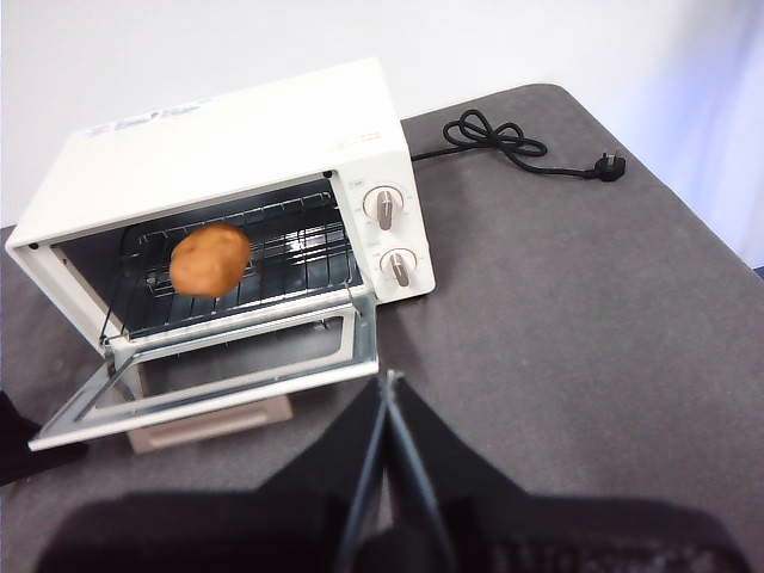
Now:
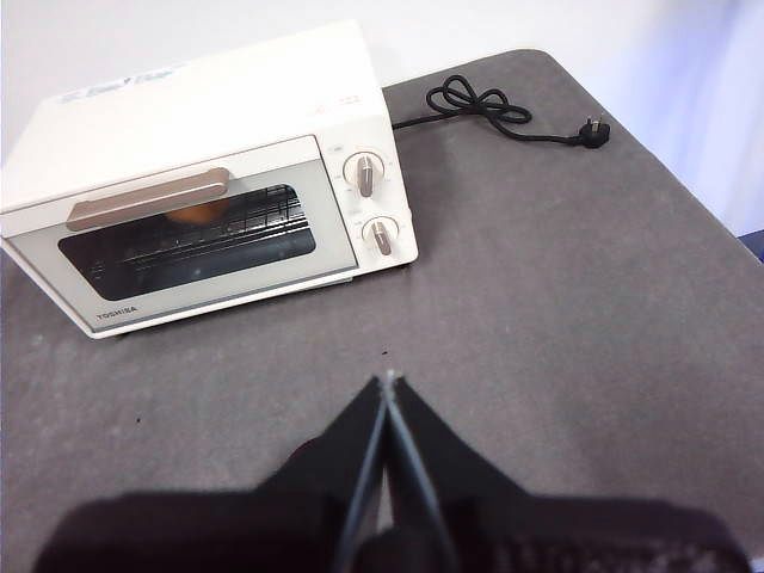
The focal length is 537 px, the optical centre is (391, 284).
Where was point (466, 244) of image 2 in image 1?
[482, 275]
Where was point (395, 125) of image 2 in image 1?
[413, 158]
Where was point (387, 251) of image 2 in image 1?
[405, 282]
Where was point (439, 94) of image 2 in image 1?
[456, 128]
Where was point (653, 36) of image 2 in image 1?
[667, 71]
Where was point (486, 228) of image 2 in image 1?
[502, 260]
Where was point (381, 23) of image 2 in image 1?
[399, 59]
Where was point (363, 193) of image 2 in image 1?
[382, 226]
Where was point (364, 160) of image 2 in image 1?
[384, 194]
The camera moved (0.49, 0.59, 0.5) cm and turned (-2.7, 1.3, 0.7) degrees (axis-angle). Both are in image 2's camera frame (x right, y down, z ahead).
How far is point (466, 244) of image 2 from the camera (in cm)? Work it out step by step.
Match in image 1: (482, 275)
Lens distortion: small
Without the rotation = (482, 275) rotated by (2.7, -1.3, -0.7) degrees = (469, 249)
Shift in y = 249 - 244 = 5 px, too small to triangulate
Depth ≈ 61.5 cm
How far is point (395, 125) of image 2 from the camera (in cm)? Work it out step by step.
Match in image 1: (413, 158)
Lens distortion: small
Without the rotation = (413, 158) rotated by (2.7, -1.3, -0.7) degrees = (399, 131)
Shift in y = 131 - 125 = 6 px, too small to triangulate
Depth ≈ 79.8 cm
